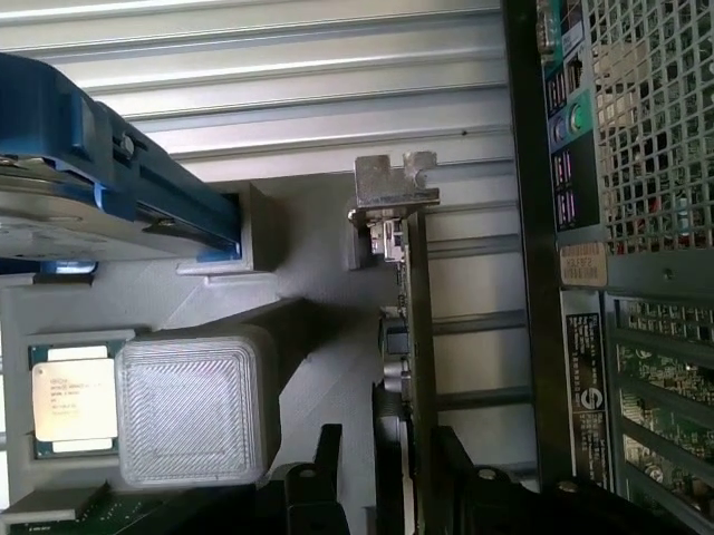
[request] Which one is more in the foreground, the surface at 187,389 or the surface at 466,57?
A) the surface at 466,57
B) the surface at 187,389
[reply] B) the surface at 187,389
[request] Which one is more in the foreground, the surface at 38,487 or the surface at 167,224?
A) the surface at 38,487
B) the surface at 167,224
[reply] B) the surface at 167,224
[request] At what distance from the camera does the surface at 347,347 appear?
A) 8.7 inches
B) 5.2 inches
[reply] A) 8.7 inches
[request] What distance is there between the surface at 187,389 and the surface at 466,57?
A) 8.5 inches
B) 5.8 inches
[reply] A) 8.5 inches
